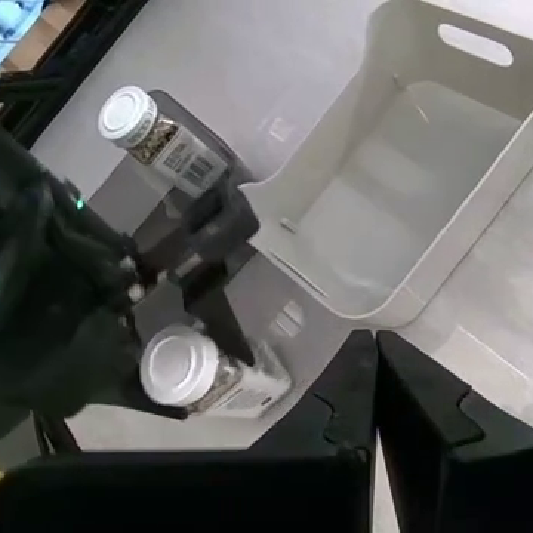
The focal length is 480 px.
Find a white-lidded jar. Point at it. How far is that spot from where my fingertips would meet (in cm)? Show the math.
Where the fingertips would meet: pixel (379, 351), depth ≈ 10.9 cm
White-lidded jar: pixel (162, 142), depth ≈ 36.8 cm
Forward = object depth - fingertip depth = 36.8 - 10.9 = 25.9 cm
Right of the fingertips ≈ -14.1 cm
Down from the fingertips ≈ -11.5 cm
Straight-line distance = √(forward² + right² + down²) = √(25.9² + (-14.1)² + (-11.5)²) = 31.7 cm
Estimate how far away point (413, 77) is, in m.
0.379
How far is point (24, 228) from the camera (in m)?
0.202
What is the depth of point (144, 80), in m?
0.537
